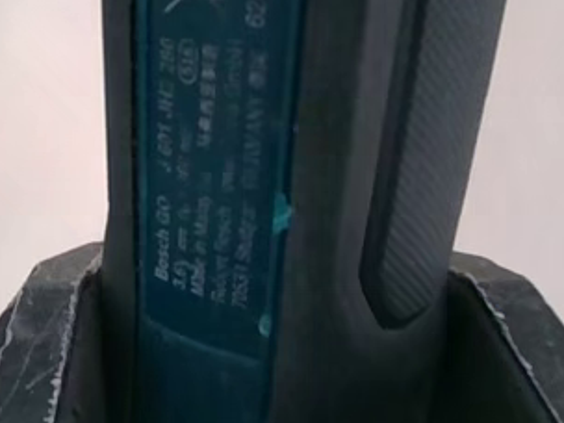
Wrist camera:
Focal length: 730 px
how far is it the spot at pixel (425,360) to the barrel at pixel (284,19)
[cm]
3.9
From where this photo was taken, how far away is the barrel at pixel (284,19) in cm?
5.6
Quick one: depth of the spot at pixel (384,182) in cm?
6.2
Are the camera and the spot at pixel (15,362) less than 3 cm apart?
No.
Tell me the distance from the viewpoint to the spot at pixel (140,258). [cm]
6.8
Are the camera and the spot at pixel (64,399) less than 9 cm apart?
Yes.
Tell me the distance between the camera and the spot at pixel (355,217). [cm]
6.3
Find out if the spot at pixel (503,375) is farther than 14 cm from the camera
No.
